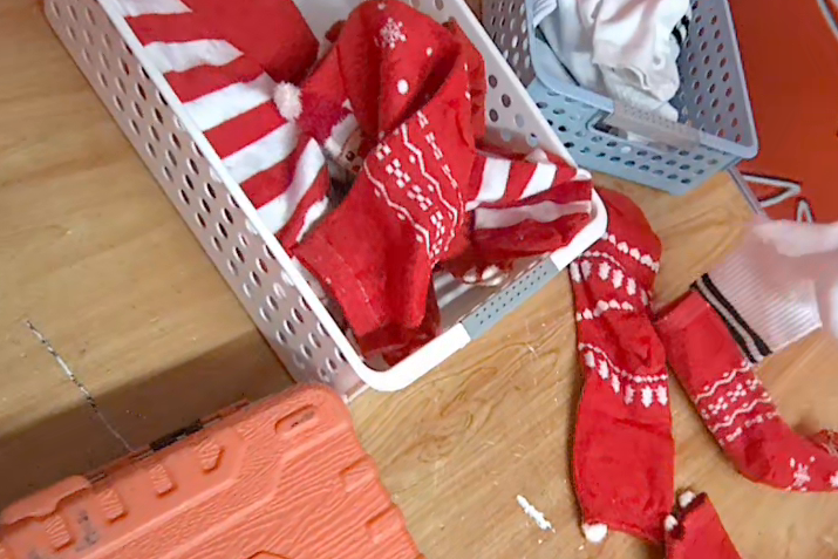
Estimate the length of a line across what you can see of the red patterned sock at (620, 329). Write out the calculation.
Real span ≈ 24.7 cm
Endpoints: (617, 194), (625, 530)
Span in the image = √((625 − 617)² + (530 − 194)²) = 336 px
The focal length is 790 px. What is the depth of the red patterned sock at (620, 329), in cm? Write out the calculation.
Depth = focal length × real span / span in the image = 790 × 24.7 / 336 = 58.1 cm
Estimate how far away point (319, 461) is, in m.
0.375
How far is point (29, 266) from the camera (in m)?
0.393
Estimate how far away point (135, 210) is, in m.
0.431
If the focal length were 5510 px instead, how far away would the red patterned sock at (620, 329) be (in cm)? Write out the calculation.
Depth = focal length × real span / span in the image = 5510 × 24.7 / 336 = 405.1 cm
